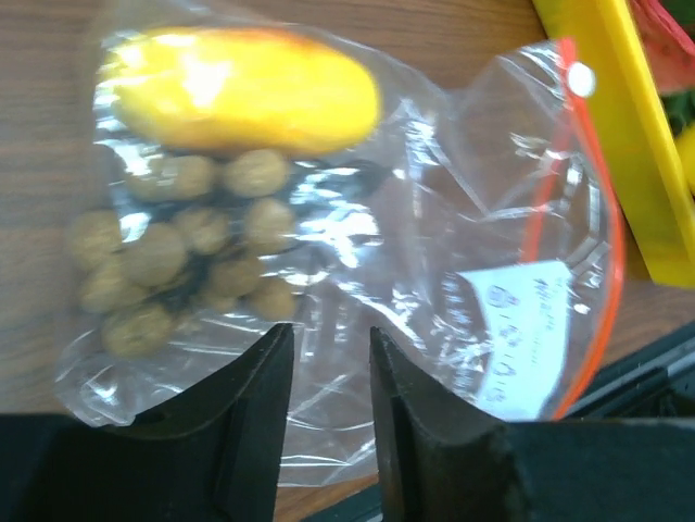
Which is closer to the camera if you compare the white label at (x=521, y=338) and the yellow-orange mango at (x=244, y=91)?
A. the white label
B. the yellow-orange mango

B

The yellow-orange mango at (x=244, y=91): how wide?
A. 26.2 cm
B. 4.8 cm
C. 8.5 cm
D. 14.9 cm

B

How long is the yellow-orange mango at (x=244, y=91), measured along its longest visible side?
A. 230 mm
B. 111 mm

B

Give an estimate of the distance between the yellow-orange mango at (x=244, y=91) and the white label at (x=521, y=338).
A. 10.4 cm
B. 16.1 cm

B

